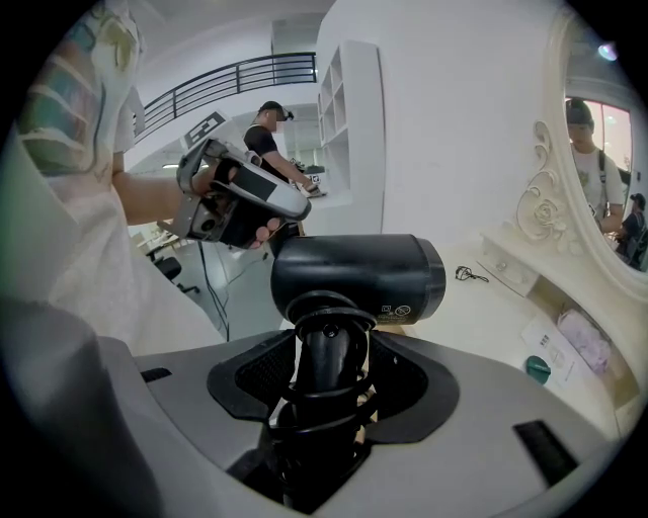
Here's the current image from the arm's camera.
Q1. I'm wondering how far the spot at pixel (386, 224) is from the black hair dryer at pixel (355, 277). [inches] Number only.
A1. 46.9

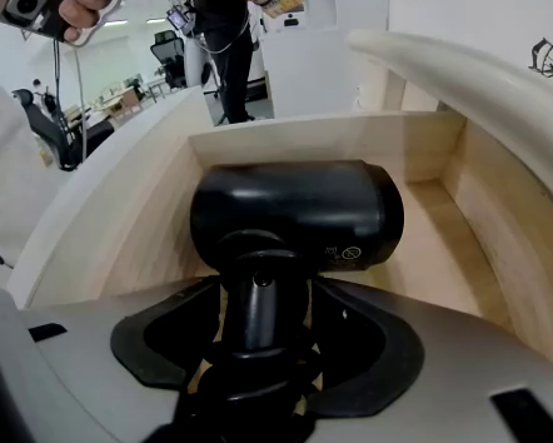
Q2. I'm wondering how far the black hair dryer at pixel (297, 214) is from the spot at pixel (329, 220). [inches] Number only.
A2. 0.7

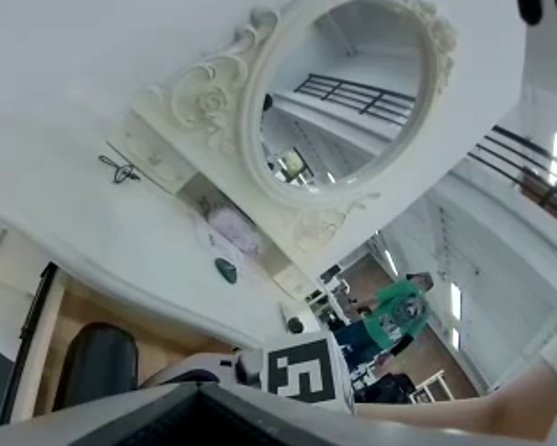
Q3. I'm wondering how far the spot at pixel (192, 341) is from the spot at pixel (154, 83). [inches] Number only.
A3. 21.3

